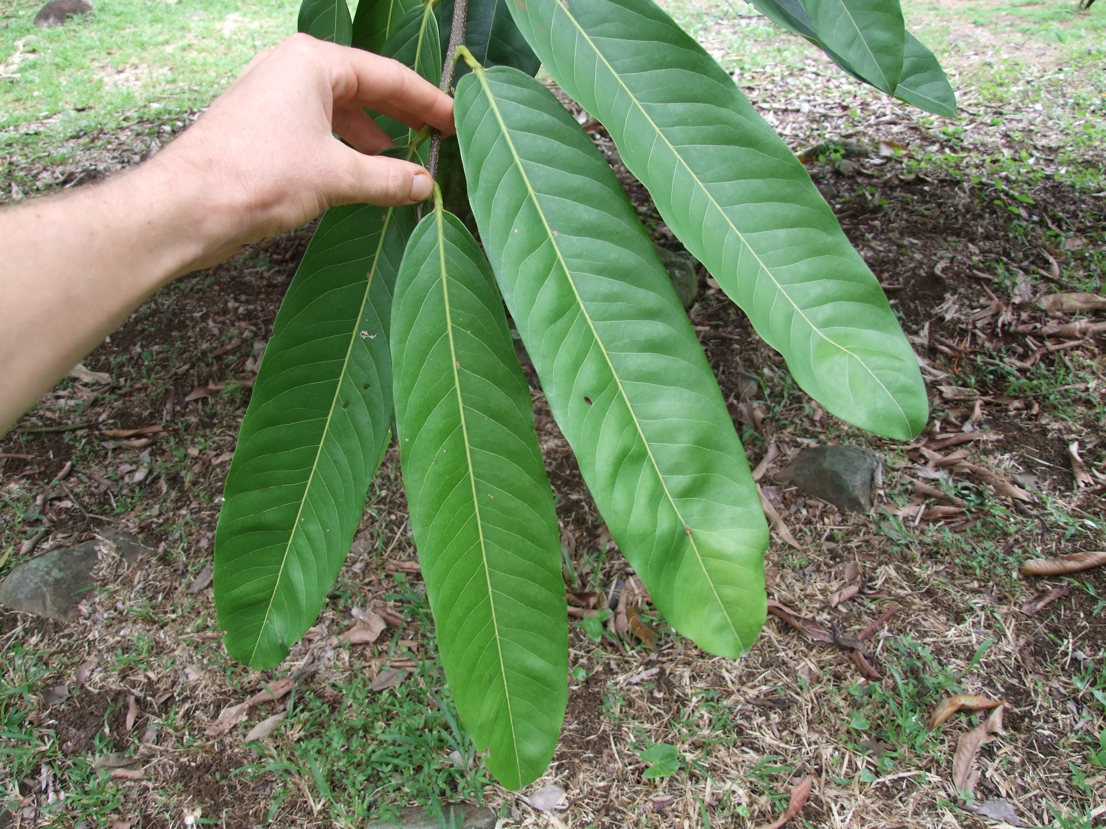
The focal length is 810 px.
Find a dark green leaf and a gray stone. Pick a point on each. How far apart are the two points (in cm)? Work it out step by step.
Dark green leaf: pixel (616, 358), depth: about 39.5 cm
Gray stone: pixel (835, 475), depth: about 81.8 cm
Offset across the image: about 26.8 cm
Depth offset = 81.8 - 39.5 = 42.3 cm
Straight-line distance = sqrt(offset across the image^2 + depth offset^2) = sqrt(26.8^2 + 42.3^2) = 50.1 cm
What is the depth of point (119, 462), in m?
0.92
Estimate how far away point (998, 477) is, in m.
0.82
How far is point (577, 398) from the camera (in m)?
0.39
